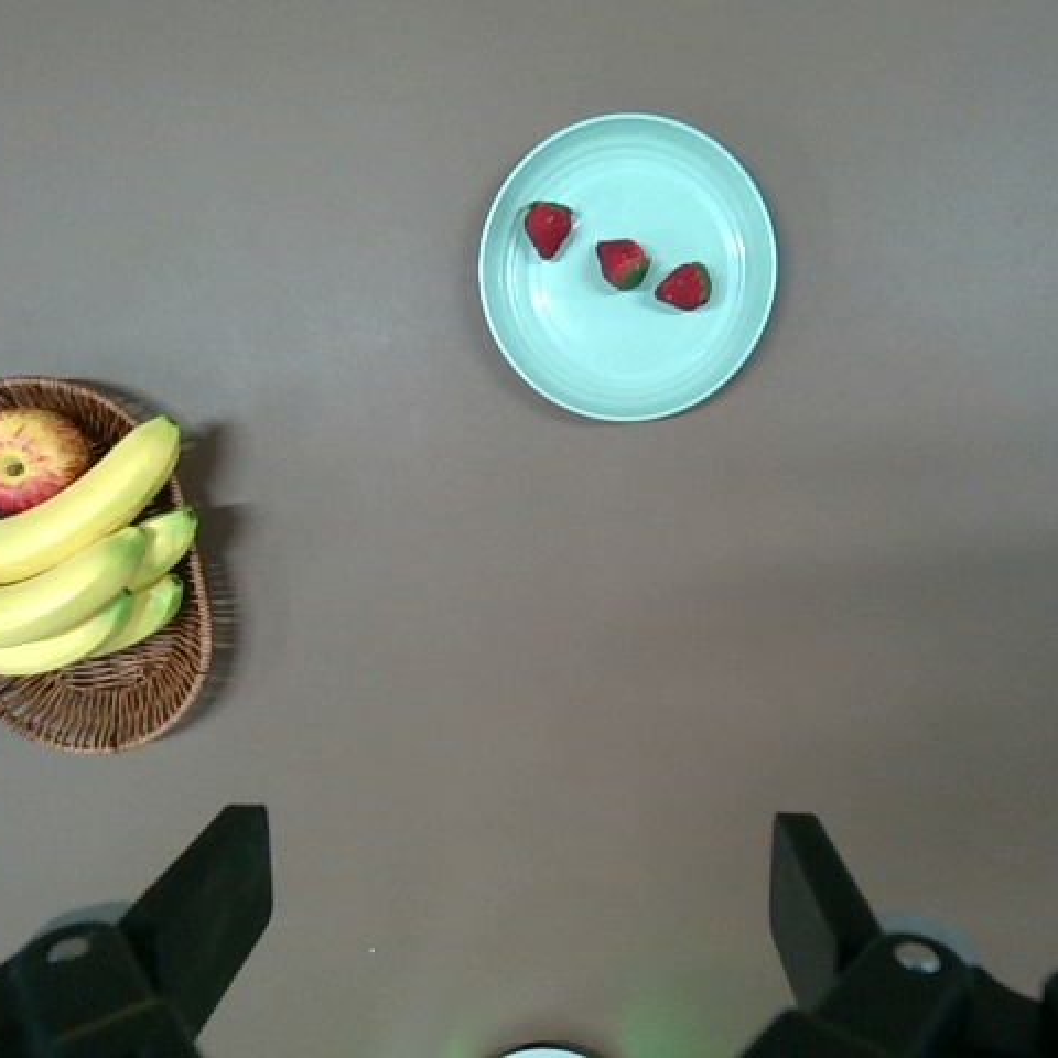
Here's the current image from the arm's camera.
Is the brown wicker basket near (111, 704) sitting left or right of the plate near (609, 353) in the photo?
a. left
b. right
a.
Looking at this image, is the brown wicker basket near (111, 704) placed to the right or the left of the small red strawberry near (547, 219)?
a. right
b. left
b.
Is the 20 inches opening of the gripper wide enough for the plate near (609, 353)?
a. Yes
b. No
a.
What vertical direction in the picture is the plate near (609, 353) from the brown wicker basket near (111, 704), up or down?
a. up
b. down
a.
Against the brown wicker basket near (111, 704), is the small red strawberry near (547, 219) down or up in the picture?
a. down
b. up
b.
